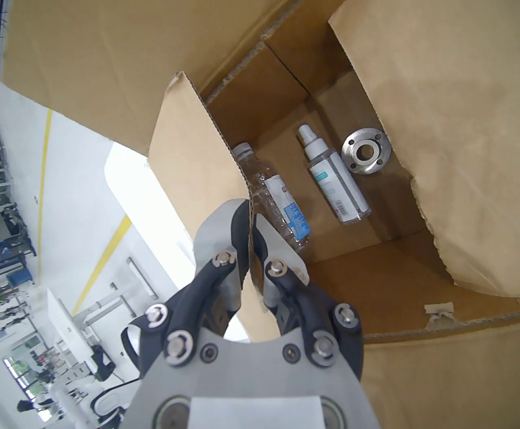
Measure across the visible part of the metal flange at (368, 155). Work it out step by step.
True size ≈ 5.6 cm
Endpoints: (355, 131), (377, 171)
Size in pixels = √((377 − 355)² + (171 − 131)²) = 46 px
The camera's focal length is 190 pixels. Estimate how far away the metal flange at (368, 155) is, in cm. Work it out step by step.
Distance = focal length × true size ÷ size in pixels = 190 × 5.6 ÷ 46 = 23.1 cm
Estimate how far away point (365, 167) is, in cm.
23.5
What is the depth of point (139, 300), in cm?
201.5
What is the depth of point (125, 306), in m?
2.22
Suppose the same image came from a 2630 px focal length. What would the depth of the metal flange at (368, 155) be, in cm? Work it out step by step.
Distance = focal length × true size ÷ size in pixels = 2630 × 5.6 ÷ 46 = 320.2 cm
